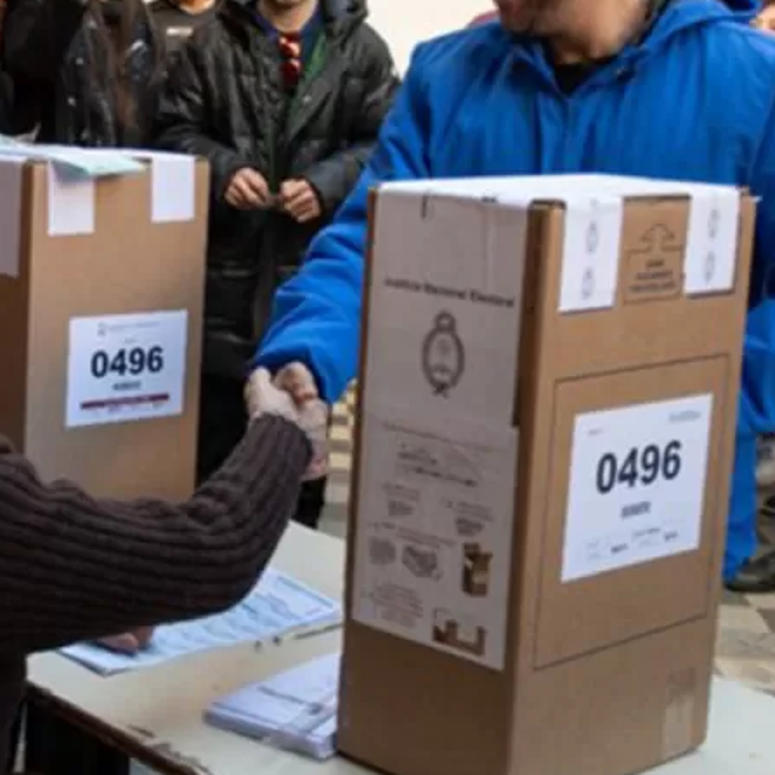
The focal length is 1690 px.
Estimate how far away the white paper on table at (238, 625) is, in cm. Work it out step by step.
Endpoints: (58, 653), (334, 598)
True size ≈ 35.0 cm
Size in pixels = √((334 − 58)² + (653 − 598)²) = 281 px
Distance = focal length × true size ÷ size in pixels = 1690 × 35.0 ÷ 281 = 210.5 cm
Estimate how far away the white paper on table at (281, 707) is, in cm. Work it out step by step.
Endpoints: (206, 711), (337, 711)
True size ≈ 13.9 cm
Size in pixels = 337 − 206 = 131 px
Distance = focal length × true size ÷ size in pixels = 1690 × 13.9 ÷ 131 = 179.3 cm
